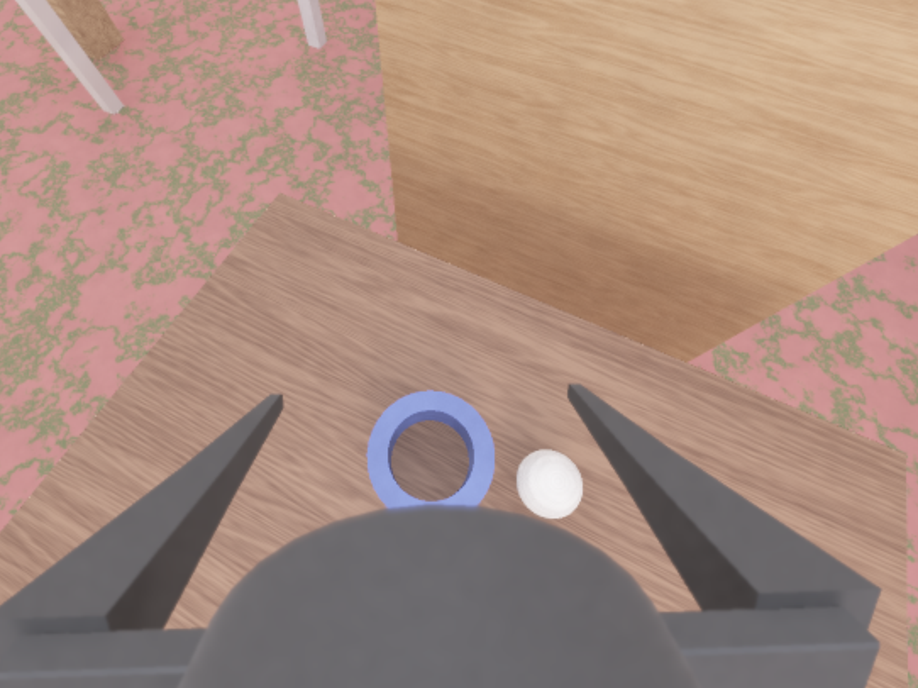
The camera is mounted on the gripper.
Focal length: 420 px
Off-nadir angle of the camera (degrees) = 21
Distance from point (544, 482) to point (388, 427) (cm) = 14.0
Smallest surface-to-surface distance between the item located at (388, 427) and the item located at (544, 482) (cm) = 2.4
